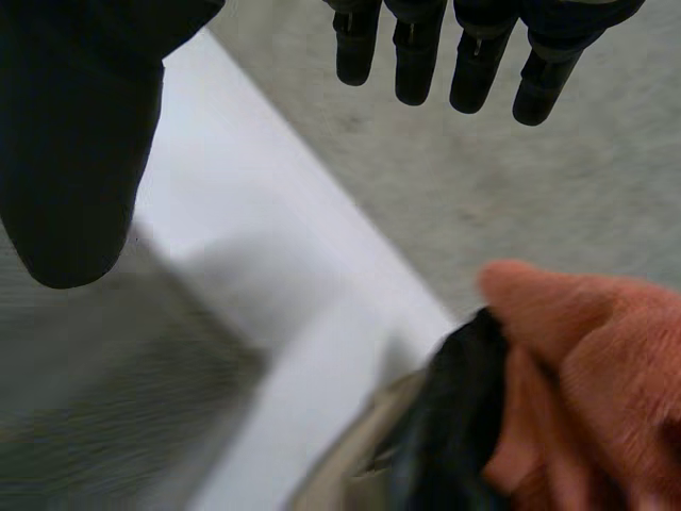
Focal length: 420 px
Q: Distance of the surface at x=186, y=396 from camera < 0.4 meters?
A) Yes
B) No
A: A
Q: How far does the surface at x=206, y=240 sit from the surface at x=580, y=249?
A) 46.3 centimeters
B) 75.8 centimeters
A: A
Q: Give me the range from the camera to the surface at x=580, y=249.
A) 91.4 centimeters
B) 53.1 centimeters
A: B
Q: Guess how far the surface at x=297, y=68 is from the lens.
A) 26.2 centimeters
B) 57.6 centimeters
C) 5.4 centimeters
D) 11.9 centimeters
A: B
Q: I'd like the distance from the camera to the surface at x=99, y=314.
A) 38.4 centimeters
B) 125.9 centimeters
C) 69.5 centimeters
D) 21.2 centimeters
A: D
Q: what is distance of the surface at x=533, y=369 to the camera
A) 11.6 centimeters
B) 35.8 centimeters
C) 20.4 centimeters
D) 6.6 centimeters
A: C
